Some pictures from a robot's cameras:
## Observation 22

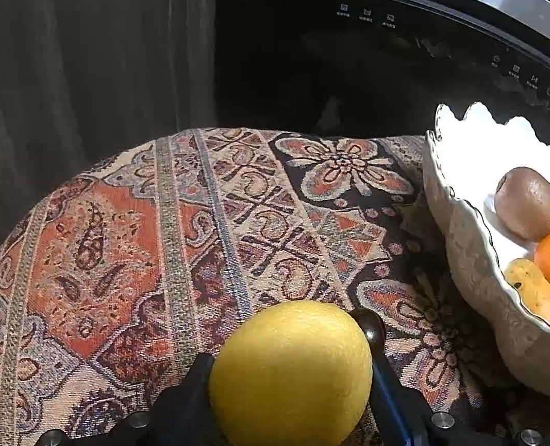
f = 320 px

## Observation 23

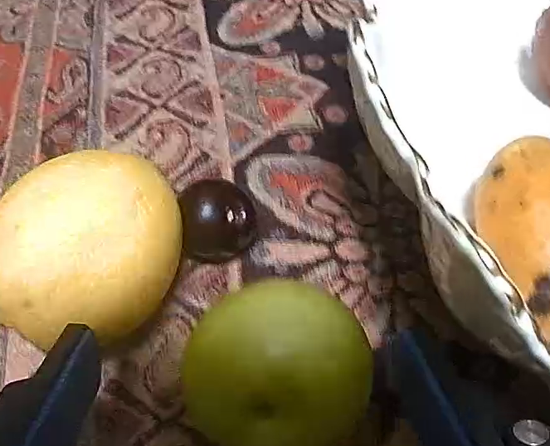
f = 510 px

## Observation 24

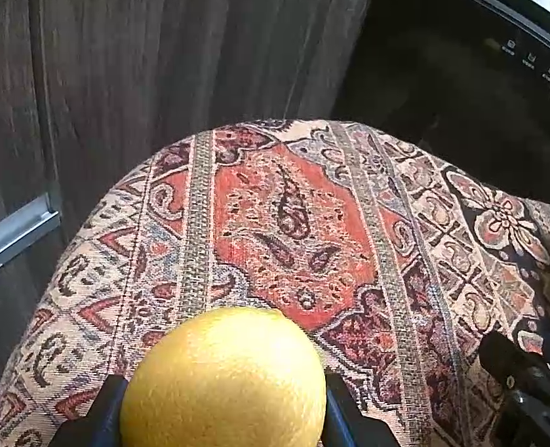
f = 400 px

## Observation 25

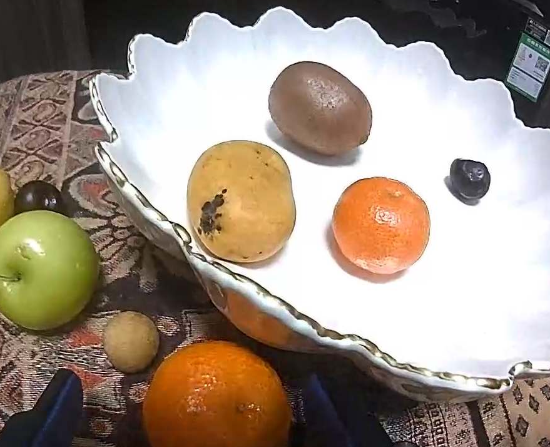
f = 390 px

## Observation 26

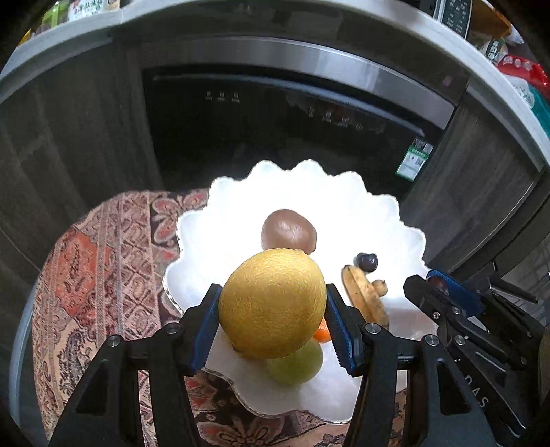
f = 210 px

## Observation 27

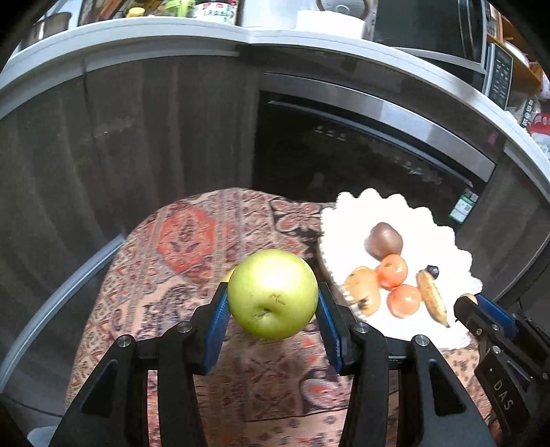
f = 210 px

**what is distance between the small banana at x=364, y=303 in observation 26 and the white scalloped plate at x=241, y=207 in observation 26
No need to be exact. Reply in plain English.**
Straight line: 0.18 meters.

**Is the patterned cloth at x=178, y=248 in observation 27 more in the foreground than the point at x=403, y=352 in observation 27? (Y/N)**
N

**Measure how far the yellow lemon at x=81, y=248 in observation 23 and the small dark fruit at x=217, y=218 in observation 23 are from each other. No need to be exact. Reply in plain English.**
It comes to 0.05 meters.

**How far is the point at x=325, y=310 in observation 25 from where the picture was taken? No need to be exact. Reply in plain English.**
0.16 meters from the camera.

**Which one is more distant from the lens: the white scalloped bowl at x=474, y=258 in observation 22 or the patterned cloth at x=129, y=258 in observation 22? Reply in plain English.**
The patterned cloth, by depth.

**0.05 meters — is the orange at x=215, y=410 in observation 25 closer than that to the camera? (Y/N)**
N

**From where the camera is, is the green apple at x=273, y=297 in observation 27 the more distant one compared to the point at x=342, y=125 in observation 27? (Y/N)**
N

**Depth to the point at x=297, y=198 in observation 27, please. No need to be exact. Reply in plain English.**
I'd estimate 0.59 meters.

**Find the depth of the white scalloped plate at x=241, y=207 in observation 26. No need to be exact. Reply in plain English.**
The depth is 0.25 meters.

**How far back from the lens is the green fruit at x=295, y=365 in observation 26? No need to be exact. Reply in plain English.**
Looks like 0.14 meters.

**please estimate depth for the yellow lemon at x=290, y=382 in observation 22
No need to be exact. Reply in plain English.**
Roughly 0.08 meters.

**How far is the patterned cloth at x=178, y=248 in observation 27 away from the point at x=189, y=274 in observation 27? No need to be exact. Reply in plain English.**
0.05 meters

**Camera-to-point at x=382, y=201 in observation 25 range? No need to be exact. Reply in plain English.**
About 0.16 meters from the camera.

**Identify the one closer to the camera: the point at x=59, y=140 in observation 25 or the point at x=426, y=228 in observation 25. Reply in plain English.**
Pretty sure it's the point at x=426, y=228 in observation 25.

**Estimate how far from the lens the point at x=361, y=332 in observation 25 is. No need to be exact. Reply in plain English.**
0.16 meters.

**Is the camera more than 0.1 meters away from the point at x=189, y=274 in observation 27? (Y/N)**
Y

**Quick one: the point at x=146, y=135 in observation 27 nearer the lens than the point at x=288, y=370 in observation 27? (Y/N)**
N

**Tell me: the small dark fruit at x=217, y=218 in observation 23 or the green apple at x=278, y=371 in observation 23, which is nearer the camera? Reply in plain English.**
It looks like the green apple is nearer.

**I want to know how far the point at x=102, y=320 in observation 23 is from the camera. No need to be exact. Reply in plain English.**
Close to 0.12 meters.

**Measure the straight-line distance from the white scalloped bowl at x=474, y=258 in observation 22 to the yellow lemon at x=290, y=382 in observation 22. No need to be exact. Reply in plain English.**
Straight line: 0.09 meters.

